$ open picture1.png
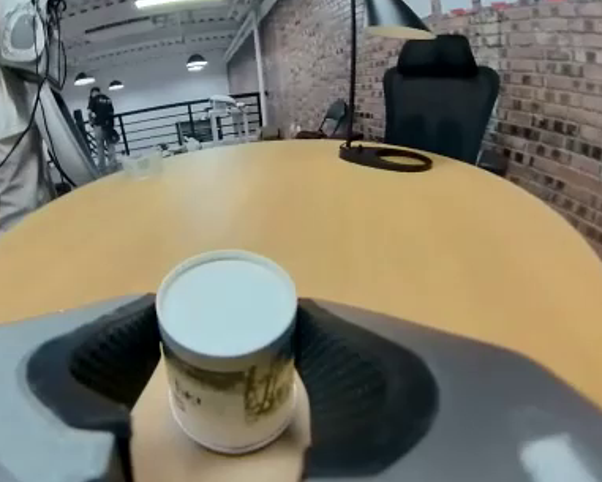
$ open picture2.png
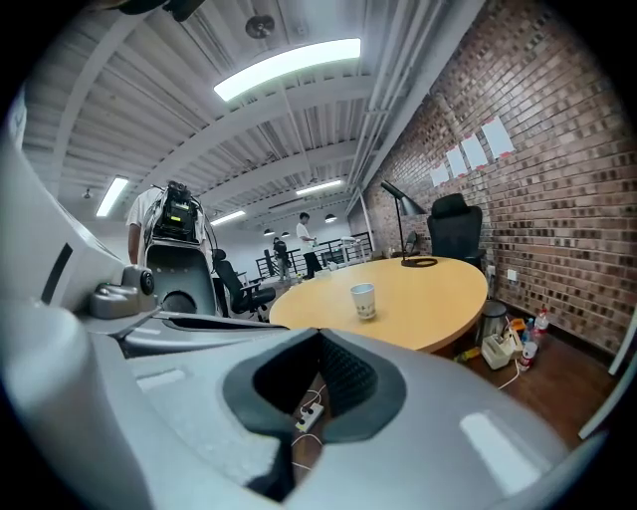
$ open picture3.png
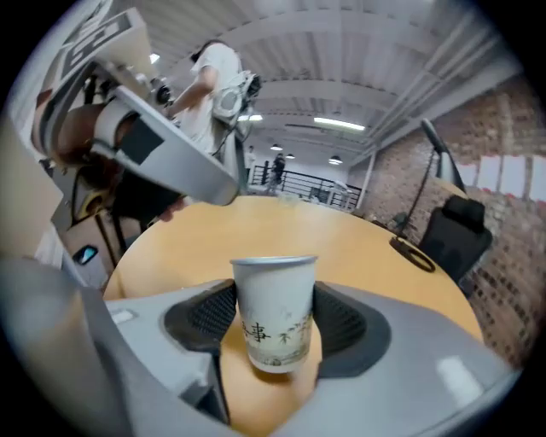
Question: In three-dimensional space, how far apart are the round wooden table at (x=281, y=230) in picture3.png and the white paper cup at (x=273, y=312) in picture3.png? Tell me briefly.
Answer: 303 millimetres or so.

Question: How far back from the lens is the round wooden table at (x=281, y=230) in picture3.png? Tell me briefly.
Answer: 371 millimetres, roughly.

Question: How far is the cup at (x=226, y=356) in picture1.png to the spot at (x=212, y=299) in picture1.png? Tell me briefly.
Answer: 22 millimetres or so.

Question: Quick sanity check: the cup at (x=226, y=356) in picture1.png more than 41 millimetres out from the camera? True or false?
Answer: True

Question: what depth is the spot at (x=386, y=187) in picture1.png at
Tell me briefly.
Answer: That's 422 millimetres.

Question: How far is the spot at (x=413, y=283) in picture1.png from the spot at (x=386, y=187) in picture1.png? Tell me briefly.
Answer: The distance is about 233 millimetres.

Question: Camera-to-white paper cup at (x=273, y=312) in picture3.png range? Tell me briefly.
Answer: About 70 millimetres from the camera.

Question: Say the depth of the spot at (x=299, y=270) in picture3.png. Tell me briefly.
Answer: Its depth is about 76 millimetres.

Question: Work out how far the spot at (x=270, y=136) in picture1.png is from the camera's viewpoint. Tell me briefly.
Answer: Approximately 4002 millimetres.

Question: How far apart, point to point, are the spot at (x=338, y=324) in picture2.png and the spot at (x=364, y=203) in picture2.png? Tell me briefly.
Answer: That's roughly 4880 millimetres.

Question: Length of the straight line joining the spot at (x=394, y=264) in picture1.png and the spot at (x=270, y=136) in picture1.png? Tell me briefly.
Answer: They're about 4229 millimetres apart.

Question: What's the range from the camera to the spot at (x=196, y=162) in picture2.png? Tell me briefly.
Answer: About 2089 millimetres from the camera.

